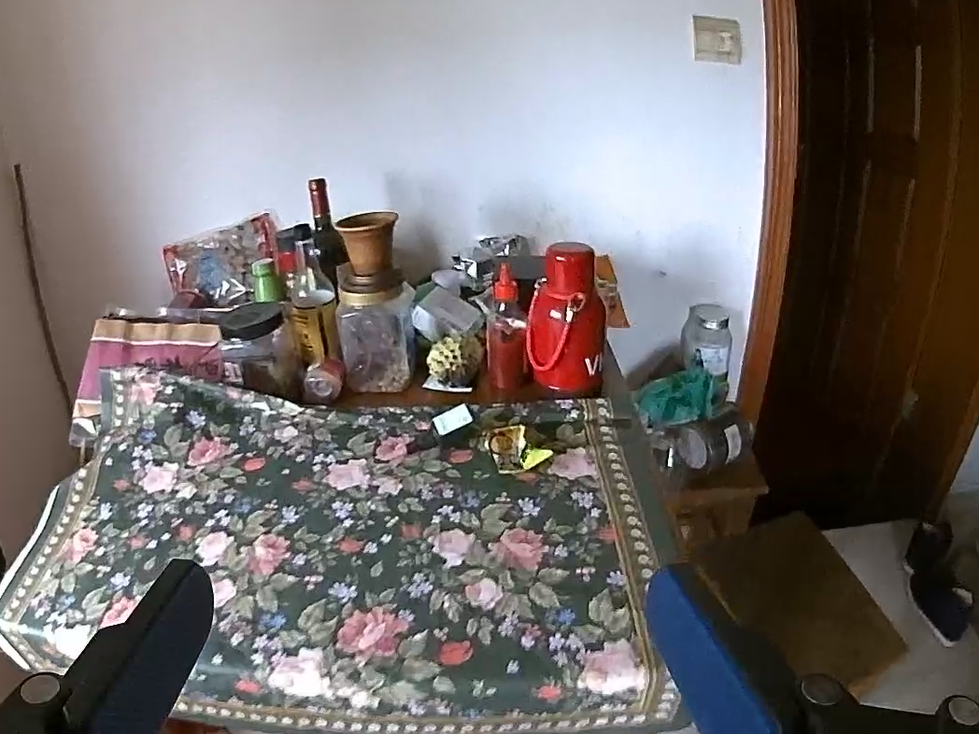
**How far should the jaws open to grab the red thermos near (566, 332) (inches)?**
3.8 inches.

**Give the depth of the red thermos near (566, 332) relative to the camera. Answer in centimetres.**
66.7 centimetres.

